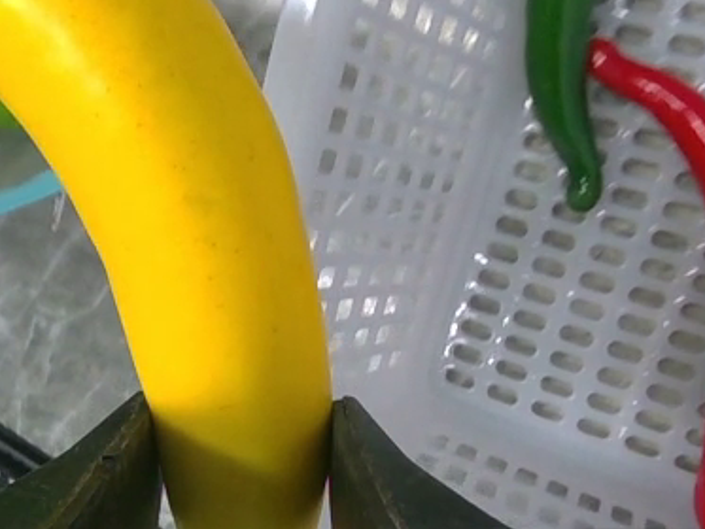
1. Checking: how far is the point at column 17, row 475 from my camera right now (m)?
That's 0.352 m.
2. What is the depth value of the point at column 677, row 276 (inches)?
Depth: 9.6 in.
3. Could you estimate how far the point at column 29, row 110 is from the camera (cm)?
It's 10.7 cm away.
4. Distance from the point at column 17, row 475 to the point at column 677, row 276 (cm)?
Around 30.8 cm, point to point.
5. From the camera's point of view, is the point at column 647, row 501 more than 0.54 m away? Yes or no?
no
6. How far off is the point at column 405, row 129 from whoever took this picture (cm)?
I'd say 21.4 cm.
